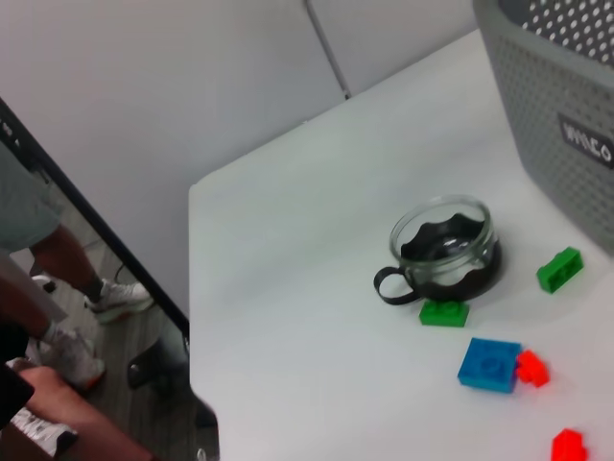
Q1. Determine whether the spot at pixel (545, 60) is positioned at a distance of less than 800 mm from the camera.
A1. yep

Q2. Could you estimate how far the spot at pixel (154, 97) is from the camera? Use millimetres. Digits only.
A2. 742

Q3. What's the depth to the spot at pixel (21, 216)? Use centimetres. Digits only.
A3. 152.6

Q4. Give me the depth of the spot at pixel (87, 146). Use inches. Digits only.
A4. 29.9

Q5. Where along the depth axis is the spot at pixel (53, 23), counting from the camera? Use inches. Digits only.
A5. 26.4

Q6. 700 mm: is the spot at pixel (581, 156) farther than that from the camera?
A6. nope

